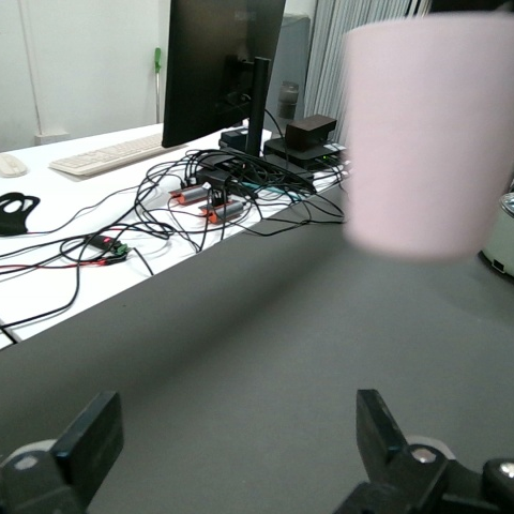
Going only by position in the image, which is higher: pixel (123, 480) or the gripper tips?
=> In the image, the gripper tips appear higher than pixel (123, 480).
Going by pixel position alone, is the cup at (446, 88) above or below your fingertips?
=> In the picture, the cup at (446, 88) is above the fingertips.
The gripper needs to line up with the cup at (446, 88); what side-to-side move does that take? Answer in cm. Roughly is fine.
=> Compared with the fingertips, the cup at (446, 88) sits off to the side by 8 centimeters to the right.
